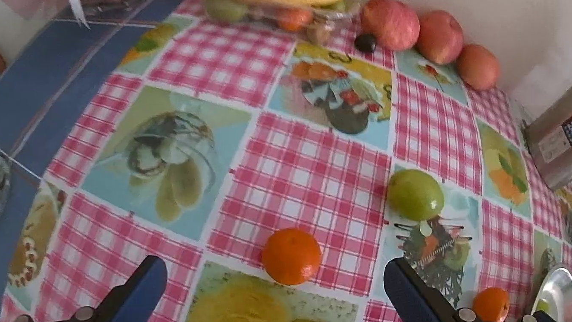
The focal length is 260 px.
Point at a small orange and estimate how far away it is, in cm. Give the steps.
Position in the image: (290, 256)
Edges: (273, 233), (309, 279)
Apparent size = √((309 − 273)² + (279 − 233)²) = 58 px
Actual size ≈ 3.6 cm
Depth = focal length × actual size / apparent size = 260 × 3.6 / 58 = 16.1 cm
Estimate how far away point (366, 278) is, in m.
0.174
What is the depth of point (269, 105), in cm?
22.1
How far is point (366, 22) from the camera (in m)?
0.264
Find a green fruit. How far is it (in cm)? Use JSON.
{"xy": [416, 193], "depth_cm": 17.1}
